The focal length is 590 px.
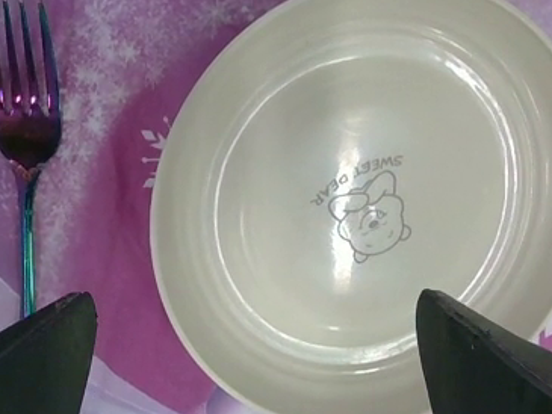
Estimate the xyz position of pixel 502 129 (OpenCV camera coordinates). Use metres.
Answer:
(0.104, -0.036, 0.278)

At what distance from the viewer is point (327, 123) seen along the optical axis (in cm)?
25.6

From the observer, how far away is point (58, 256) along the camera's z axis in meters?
0.246

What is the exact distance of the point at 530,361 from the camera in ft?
0.314

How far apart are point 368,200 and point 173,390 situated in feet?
0.411

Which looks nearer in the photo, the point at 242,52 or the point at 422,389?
the point at 242,52

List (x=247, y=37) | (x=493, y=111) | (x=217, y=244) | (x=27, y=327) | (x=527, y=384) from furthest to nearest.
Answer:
(x=493, y=111) → (x=217, y=244) → (x=247, y=37) → (x=27, y=327) → (x=527, y=384)

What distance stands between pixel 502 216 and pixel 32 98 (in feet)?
0.718

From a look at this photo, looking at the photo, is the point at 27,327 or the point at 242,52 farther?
the point at 242,52

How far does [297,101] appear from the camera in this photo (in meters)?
0.251

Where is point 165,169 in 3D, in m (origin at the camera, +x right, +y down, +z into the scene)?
(-0.042, -0.014, 0.226)

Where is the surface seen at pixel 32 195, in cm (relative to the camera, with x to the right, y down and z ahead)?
(-10.0, -0.5, 23.8)

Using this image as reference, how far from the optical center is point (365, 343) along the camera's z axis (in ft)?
0.942

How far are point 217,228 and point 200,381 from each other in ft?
0.246

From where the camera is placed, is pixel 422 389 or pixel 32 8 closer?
pixel 32 8

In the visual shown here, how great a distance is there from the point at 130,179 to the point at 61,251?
43mm

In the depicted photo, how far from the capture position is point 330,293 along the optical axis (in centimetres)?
27.6

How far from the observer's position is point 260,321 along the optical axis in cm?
26.8

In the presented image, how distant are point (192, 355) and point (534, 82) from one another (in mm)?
195

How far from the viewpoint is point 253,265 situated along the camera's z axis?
0.262 m

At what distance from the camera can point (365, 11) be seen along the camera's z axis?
24.7 cm

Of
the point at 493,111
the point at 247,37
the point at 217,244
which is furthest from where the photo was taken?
the point at 493,111
